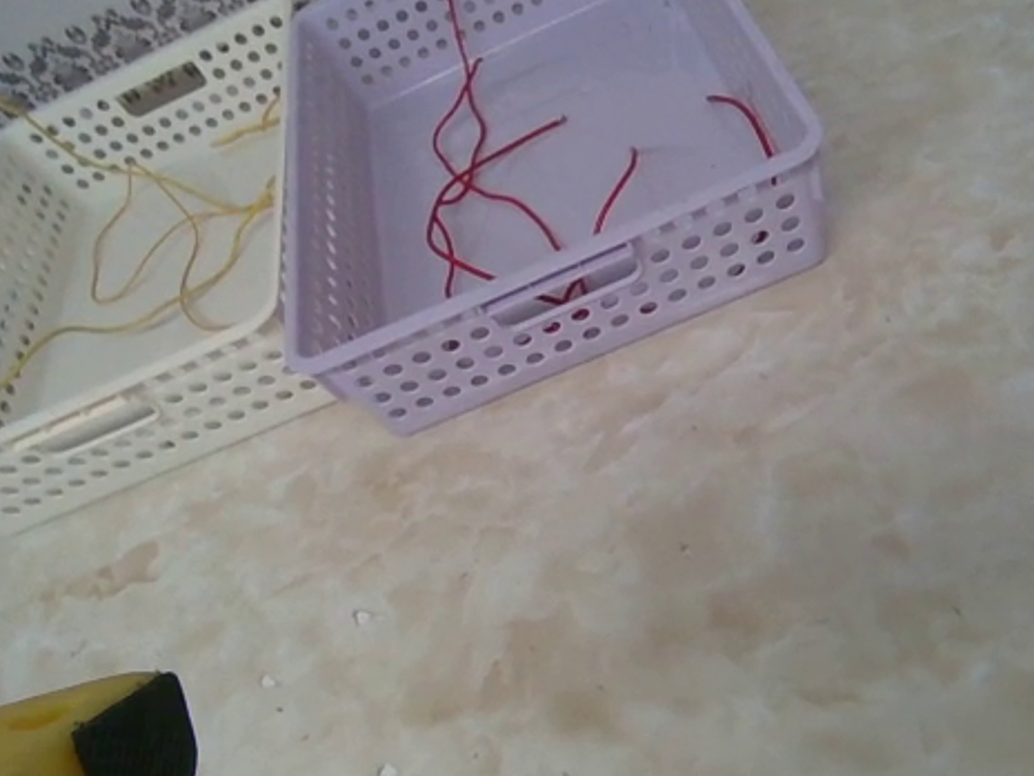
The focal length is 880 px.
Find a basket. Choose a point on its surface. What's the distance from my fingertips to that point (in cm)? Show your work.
Where the fingertips would meet: pixel (620, 715), depth ≈ 9.3 cm
Basket: pixel (601, 18), depth ≈ 60.6 cm
Ahead = object depth - fingertip depth = 60.6 - 9.3 = 51.3 cm
Right of the fingertips ≈ -1.0 cm
Down from the fingertips ≈ -29.0 cm
Straight-line distance = √(ahead² + right² + down²) = √(51.3² + (-1.0)² + (-29.0)²) = 58.9 cm
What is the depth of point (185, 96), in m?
0.65
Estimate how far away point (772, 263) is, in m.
0.41
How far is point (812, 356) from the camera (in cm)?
39.7
